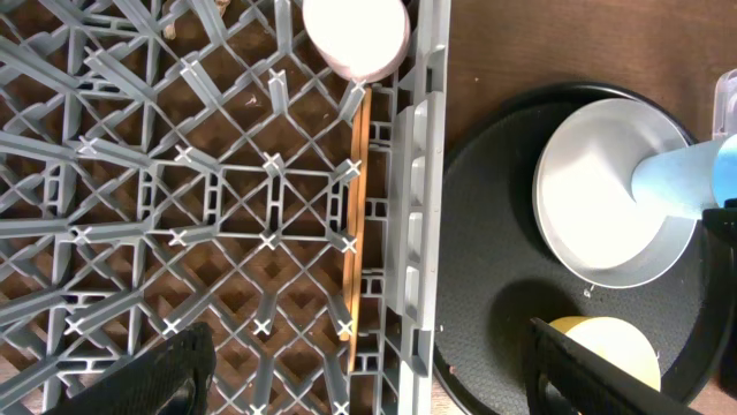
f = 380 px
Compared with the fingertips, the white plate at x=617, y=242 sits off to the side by 260 mm to the right.
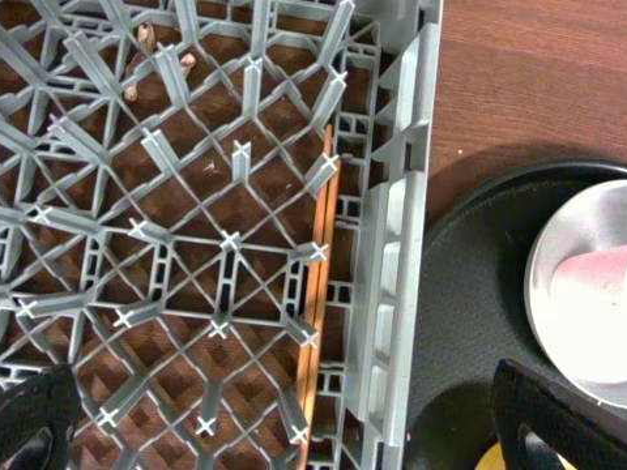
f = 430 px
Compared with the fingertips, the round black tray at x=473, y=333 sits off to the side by 155 mm to the right.
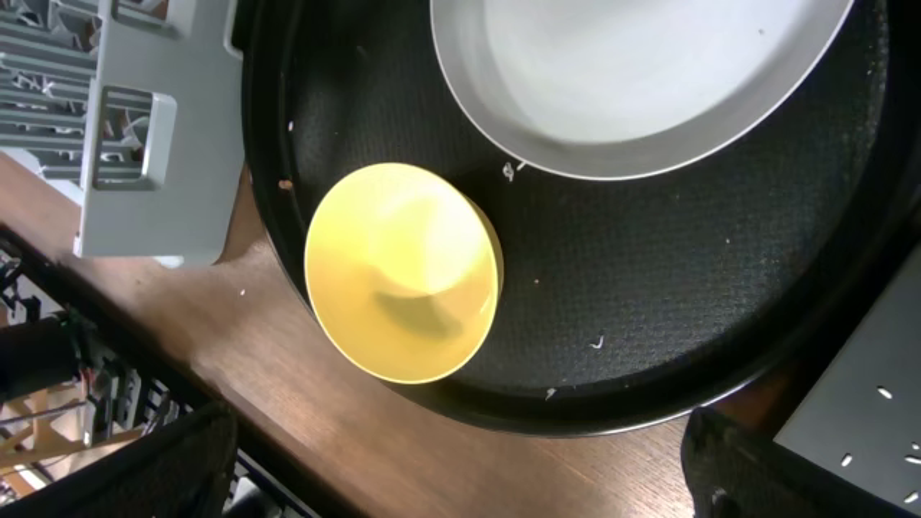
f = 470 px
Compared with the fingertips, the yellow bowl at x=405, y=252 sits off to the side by 34 mm to the left.
